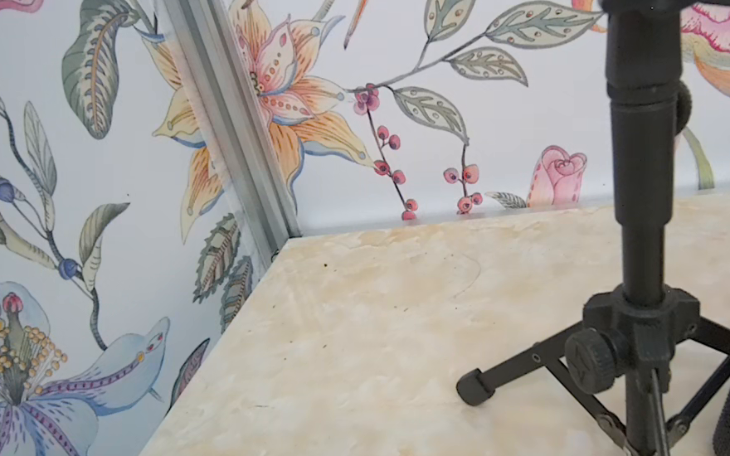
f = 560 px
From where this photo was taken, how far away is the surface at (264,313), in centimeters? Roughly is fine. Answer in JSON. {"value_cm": 43}
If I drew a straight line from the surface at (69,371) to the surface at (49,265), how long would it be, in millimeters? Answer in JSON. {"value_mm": 64}
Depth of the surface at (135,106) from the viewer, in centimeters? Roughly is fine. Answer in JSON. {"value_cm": 46}
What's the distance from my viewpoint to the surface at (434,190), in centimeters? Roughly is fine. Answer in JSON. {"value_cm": 53}
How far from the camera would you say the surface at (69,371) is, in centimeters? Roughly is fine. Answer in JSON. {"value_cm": 38}
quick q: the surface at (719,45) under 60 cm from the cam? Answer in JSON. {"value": true}
